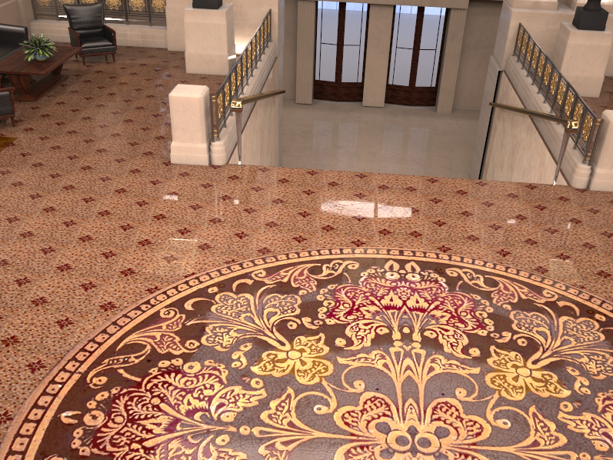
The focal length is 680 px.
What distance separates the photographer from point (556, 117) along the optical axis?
314 inches

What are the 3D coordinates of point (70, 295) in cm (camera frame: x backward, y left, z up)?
(-562, 196, -55)

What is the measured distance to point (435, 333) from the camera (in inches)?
209

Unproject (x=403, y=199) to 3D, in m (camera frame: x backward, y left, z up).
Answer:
(-7.48, -1.06, 0.32)

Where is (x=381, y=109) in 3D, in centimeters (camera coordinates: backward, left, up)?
(-1979, -214, 337)

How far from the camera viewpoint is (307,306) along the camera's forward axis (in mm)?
5601

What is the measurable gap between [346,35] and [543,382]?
15.9 m

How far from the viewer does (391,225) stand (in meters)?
6.93

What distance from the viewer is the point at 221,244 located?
21.2 feet

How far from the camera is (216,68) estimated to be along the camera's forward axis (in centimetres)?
1139

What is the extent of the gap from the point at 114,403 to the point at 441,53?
16869 millimetres

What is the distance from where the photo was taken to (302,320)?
5.42m

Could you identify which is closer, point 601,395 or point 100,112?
point 601,395

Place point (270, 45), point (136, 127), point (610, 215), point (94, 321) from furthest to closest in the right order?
point (270, 45), point (136, 127), point (610, 215), point (94, 321)

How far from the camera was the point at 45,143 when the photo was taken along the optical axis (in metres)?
8.58

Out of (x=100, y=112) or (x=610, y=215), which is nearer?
(x=610, y=215)

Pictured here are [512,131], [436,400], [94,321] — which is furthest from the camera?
[512,131]

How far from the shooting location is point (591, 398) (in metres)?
4.68

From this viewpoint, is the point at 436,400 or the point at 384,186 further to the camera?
the point at 384,186

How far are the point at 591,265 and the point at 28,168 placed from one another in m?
6.11

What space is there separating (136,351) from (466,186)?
443 centimetres

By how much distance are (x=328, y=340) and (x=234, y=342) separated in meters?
0.72

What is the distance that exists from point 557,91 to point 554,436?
615cm
